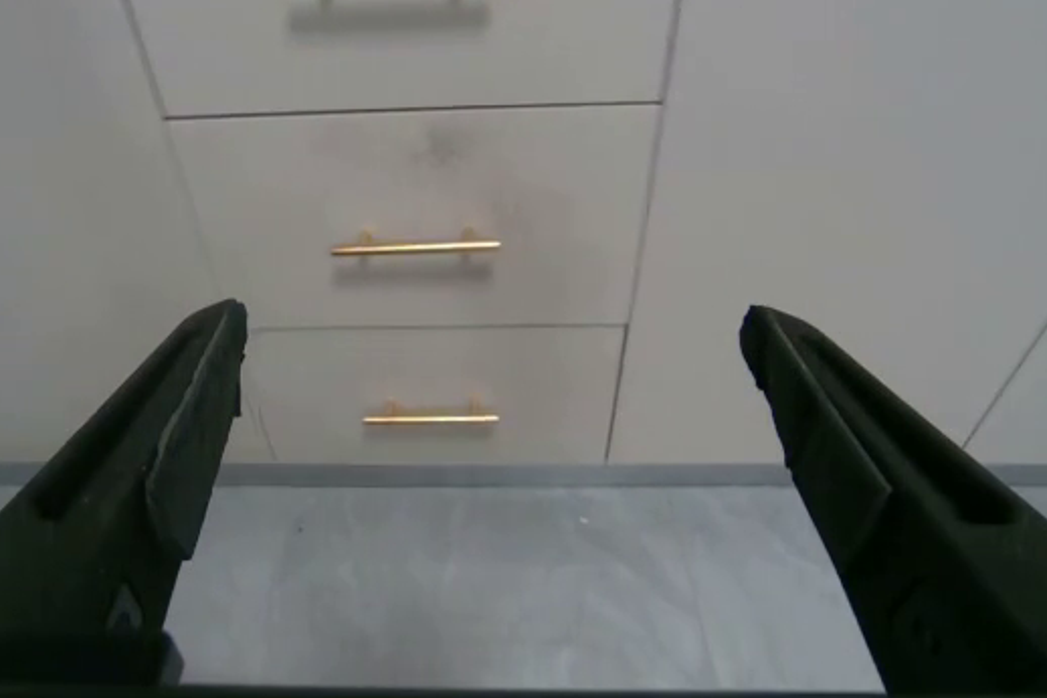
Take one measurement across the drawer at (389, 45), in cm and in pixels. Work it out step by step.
True span ≈ 40.7 cm
Endpoints: (146, 45), (665, 45)
Span in pixels = 665 - 146 = 519 px
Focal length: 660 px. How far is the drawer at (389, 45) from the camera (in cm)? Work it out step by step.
Depth = focal length × true span / span in pixels = 660 × 40.7 / 519 = 51.8 cm
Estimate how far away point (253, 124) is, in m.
0.560
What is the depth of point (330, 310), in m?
0.695
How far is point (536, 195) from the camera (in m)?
0.600
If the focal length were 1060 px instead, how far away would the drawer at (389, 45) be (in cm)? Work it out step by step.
Depth = focal length × true span / span in pixels = 1060 × 40.7 / 519 = 83.1 cm
